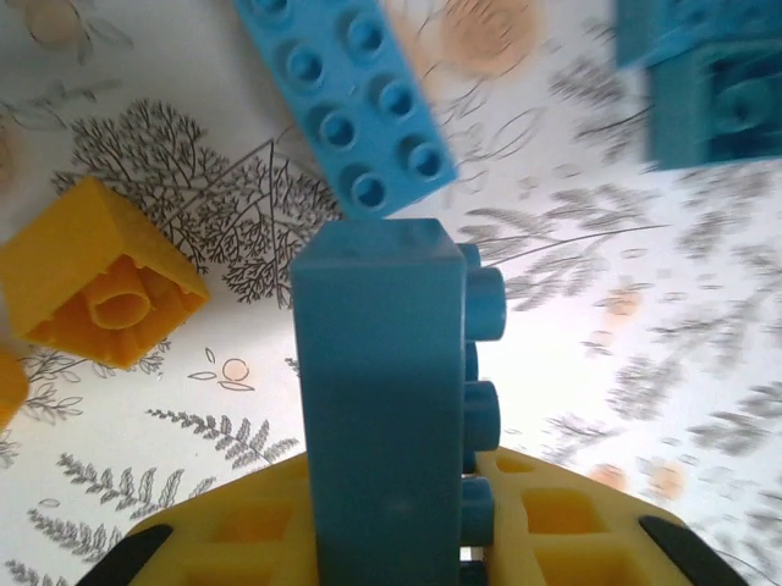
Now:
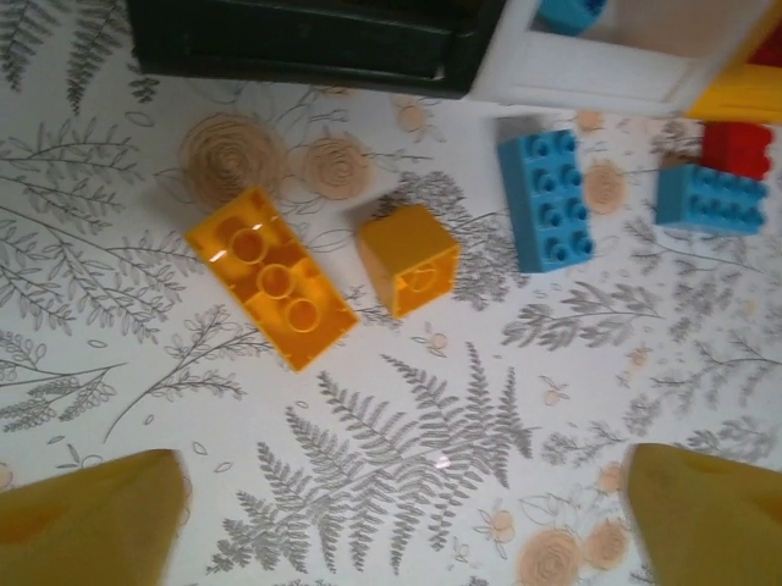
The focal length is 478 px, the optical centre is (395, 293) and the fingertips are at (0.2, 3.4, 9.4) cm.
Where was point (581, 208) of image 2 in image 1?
[397, 91]
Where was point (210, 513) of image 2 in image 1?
out of view
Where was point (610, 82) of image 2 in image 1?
out of view
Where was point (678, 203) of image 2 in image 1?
[640, 17]
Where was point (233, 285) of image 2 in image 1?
out of view
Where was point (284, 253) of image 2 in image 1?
out of view
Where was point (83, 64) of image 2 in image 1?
out of view
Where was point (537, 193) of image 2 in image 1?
[295, 91]
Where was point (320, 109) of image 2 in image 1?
out of view
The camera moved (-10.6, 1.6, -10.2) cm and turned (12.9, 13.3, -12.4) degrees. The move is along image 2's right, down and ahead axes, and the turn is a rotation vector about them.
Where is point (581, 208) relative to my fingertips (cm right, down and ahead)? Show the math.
In image 1: (397, 91)
Lens distortion: small
With the camera's turn undone = (397, 91) rotated by (-12.9, -13.3, 12.4) degrees = (319, 199)
Disparity in x = 319 - 581 = -262 px
Pixels from centre = 319 - 395 = -76 px
Depth = (focal length · move right - pixels from centre · move ahead) / disparity = (478 · (-10.6) - (-76) · (-10.2)) / (-262) = (-5066.8 - 775.2) / (-262) = -5842 / (-262) = 22.3 cm
Right of the camera = (x - centre x) · depth / focal length = (581 - 395) · 22.3 / 478 = 8.7 cm
Down from the camera = (y - centre y) · depth / focal length = (208 - 293) · 22.3 / 478 = -4.0 cm
From the fingertips = (right, down, depth) - fingertips = (8.7, -4.0, 22.3) - (0.2, 3.4, 9.4) = (8.5, -7.4, 12.9) cm
Between the fingers? no
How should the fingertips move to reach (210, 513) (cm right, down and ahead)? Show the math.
In image 1: out of view, so can't triangulate
Depth ≈ 18.9 cm
Right of the camera = (x - centre x) · depth / focal length = (210 - 395) · 18.9 / 478 = -7.3 cm
Down from the camera = (y - centre y) · depth / focal length = (513 - 293) · 18.9 / 478 = 8.7 cm
From the fingertips = (right, down, depth) - fingertips = (-7.3, 8.7, 18.9) - (0.2, 3.4, 9.4) = (-7.5, 5.3, 9.5) cm
Between the fingers? no
